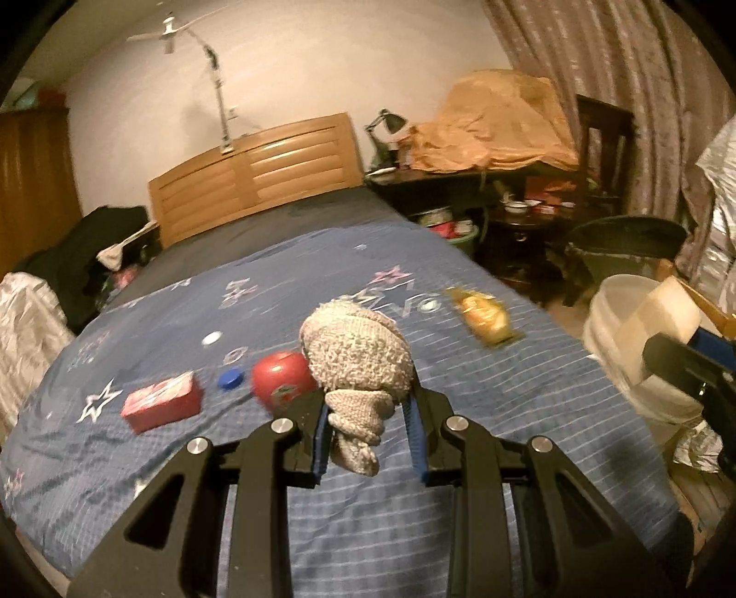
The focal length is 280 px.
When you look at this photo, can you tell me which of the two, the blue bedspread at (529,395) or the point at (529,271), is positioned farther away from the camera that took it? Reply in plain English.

The point at (529,271) is further.

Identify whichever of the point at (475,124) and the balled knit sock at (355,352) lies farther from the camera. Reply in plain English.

The point at (475,124) is deeper.

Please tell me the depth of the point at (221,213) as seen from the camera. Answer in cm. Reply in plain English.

Maybe 163.2 cm.

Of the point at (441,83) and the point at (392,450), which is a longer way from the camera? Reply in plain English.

The point at (441,83), it's more distant.

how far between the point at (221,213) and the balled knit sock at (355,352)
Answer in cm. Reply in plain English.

Just about 192.6 cm.

